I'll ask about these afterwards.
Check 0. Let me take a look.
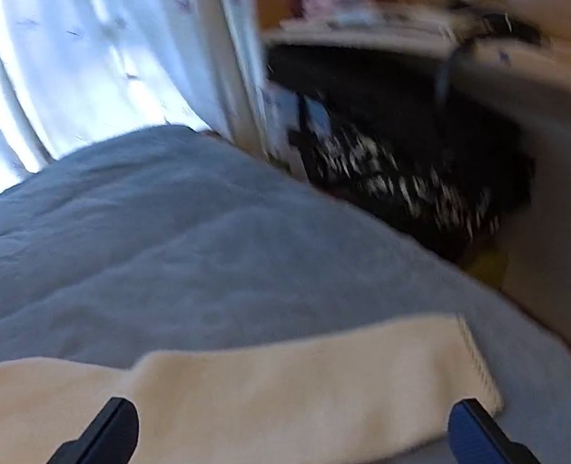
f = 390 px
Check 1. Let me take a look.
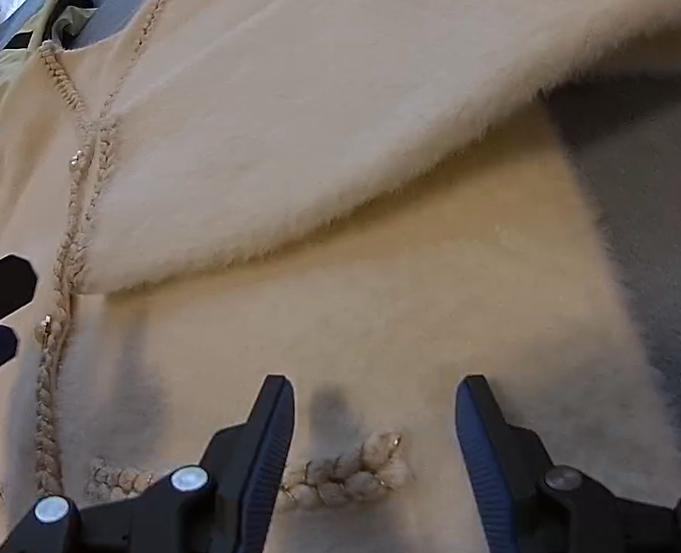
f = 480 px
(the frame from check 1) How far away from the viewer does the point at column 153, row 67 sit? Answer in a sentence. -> It's 11.4in away.
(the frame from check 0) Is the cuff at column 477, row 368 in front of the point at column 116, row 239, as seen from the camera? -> Yes
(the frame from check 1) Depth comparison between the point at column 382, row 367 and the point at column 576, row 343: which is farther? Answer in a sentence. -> The point at column 382, row 367, it's more distant.
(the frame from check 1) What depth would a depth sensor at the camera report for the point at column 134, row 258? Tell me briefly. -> Looks like 7.7in.
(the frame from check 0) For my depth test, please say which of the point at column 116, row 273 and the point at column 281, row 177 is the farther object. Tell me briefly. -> Farther: the point at column 281, row 177
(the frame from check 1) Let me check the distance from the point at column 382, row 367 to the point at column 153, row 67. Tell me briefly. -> Best guess: 10.7in.
